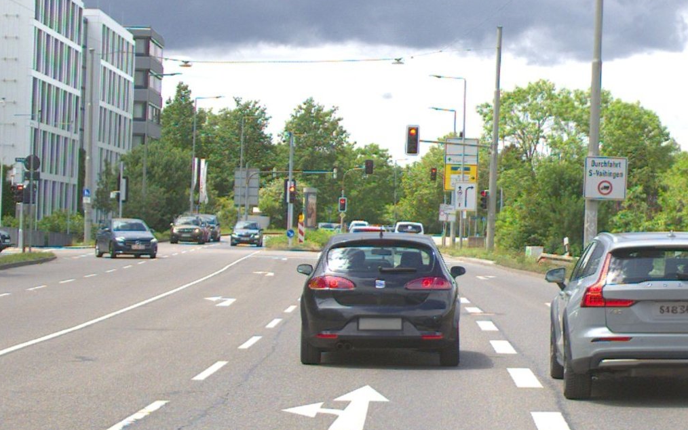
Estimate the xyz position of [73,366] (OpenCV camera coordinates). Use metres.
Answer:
(-2.78, 1.55, 24.00)

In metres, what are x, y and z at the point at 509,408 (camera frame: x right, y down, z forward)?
(1.38, 1.61, 19.35)

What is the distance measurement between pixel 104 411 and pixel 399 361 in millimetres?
7680

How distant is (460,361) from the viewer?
85.9 ft

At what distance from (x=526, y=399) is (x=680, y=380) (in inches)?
72.9

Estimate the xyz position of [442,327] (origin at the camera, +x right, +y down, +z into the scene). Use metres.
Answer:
(1.01, 1.16, 24.03)

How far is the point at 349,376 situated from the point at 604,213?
49.3 metres

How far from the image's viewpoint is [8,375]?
896 inches

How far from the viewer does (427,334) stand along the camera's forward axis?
2403cm

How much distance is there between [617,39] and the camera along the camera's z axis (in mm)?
67754

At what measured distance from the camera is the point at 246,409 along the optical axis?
62.8 feet

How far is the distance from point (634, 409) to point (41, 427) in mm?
5061

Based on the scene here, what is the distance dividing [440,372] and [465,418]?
18.1 ft

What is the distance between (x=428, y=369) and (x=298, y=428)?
24.2 feet

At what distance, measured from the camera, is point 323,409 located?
62.8 ft

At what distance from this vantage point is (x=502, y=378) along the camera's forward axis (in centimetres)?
2345

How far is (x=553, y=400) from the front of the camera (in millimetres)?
20132

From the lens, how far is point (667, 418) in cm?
1862
